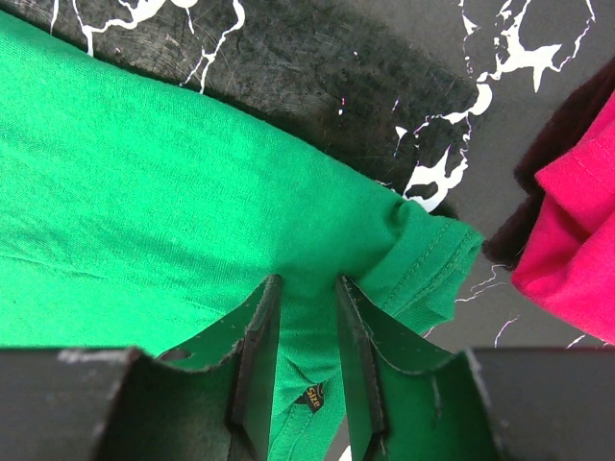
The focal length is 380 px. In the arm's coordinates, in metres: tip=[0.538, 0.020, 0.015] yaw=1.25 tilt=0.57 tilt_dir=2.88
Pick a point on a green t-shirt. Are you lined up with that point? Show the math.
Green t-shirt: at (152, 201)
Where the gripper would land: (306, 283)
Error right in the picture ≈ -0.058 m
Error up in the picture ≈ 0.033 m
Picture right, in the arm's axes = (cos(yaw), sin(yaw)) = (cos(1.25), sin(1.25)) = (0.315, 0.949)
Picture up, in the arm's axes = (-sin(yaw), cos(yaw)) = (-0.949, 0.315)
Move = error right × picture right + error up × picture up = -0.058 × (0.315, 0.949) + 0.033 × (-0.949, 0.315) = (-0.050, -0.045) m
New position = tip + move = (0.538, 0.020) + (-0.050, -0.045) = (0.488, -0.025) m
Distance to move = √((-0.050)² + (-0.045)²) = 0.067 m
Lined up (within 0.02 m)? 0.067 ≥ 0.02, so no
